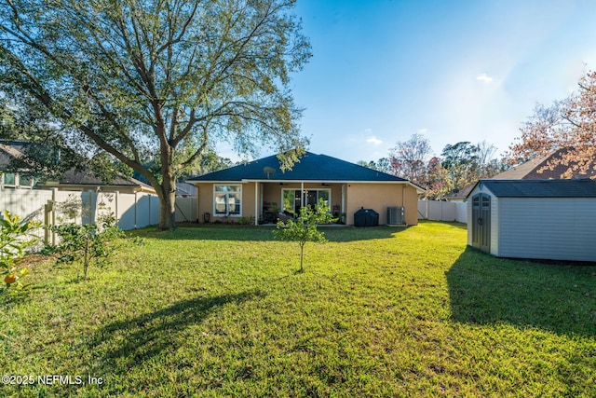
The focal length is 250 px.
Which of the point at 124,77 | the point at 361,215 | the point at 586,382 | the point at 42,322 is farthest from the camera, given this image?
the point at 361,215

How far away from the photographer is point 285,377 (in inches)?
93.1

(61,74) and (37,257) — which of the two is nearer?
(37,257)

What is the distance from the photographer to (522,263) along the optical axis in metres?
6.66

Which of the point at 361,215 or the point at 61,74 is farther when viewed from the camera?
the point at 361,215

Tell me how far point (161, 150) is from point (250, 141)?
4.16 meters

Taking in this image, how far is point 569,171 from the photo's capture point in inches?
402

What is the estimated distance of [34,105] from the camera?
8766 mm

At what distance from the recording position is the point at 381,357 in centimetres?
266

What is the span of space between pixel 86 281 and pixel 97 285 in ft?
1.31

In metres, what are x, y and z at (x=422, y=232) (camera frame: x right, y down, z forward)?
(6.10, 1.64, 12.15)

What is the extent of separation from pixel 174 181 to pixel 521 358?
12.5 m

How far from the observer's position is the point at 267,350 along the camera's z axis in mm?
2756

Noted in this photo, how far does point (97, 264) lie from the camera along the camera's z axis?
15.7 ft

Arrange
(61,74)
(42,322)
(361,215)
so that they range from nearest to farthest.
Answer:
(42,322) → (61,74) → (361,215)

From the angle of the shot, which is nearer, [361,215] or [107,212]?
[107,212]

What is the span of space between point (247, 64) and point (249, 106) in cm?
185

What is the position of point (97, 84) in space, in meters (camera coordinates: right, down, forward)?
(-6.41, -3.66, 7.91)

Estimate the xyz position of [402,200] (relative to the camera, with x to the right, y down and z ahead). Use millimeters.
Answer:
(6349, 113, 15008)

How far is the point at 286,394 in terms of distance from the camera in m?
2.17

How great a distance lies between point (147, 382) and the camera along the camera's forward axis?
2.30 metres

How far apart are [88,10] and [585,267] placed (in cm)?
1596

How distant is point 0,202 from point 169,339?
6.10 metres
